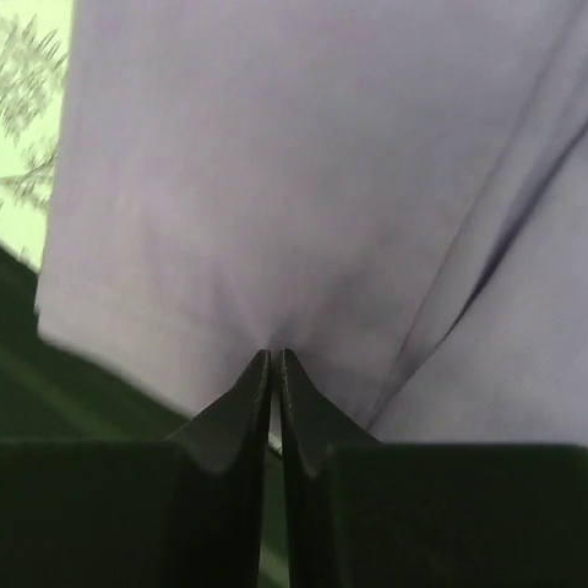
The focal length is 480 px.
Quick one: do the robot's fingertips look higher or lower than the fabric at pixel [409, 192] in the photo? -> lower
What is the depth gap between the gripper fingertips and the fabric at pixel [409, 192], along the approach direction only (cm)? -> around 2.1 cm
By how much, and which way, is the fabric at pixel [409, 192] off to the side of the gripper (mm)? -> right: 35 mm
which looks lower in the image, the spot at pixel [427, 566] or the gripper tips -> the spot at pixel [427, 566]
